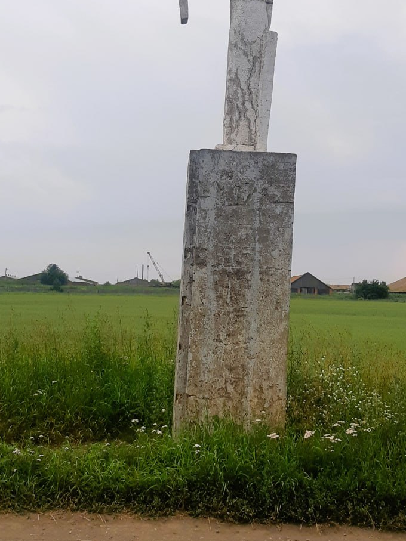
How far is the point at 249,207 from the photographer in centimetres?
531

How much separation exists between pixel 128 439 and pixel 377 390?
2657 mm

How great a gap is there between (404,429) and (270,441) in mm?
1122

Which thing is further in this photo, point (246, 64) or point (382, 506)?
point (246, 64)

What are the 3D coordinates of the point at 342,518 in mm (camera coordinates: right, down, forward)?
(947, 1682, 4113)

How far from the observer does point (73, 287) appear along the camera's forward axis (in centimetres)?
5547

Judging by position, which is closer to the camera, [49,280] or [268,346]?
[268,346]

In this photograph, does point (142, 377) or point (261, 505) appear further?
point (142, 377)

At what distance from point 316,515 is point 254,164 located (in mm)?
2881

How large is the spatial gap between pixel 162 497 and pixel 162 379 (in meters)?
2.34

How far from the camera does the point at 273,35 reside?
5.82m

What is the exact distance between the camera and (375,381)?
266 inches

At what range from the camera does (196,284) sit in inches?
209

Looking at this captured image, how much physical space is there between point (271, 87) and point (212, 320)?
7.82 feet

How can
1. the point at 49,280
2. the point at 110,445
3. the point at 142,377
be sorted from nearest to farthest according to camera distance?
1. the point at 110,445
2. the point at 142,377
3. the point at 49,280

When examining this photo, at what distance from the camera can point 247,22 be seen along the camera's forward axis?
570cm

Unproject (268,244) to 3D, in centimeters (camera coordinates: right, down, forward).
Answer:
(58, -23, 528)

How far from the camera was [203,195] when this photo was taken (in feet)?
17.5

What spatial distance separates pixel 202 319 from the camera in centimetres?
531

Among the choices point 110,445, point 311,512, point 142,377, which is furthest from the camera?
point 142,377

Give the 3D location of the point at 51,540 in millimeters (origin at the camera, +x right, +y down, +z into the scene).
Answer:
(-934, 1669, 3862)

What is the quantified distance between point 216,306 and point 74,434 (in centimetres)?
194

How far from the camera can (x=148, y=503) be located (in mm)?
4268
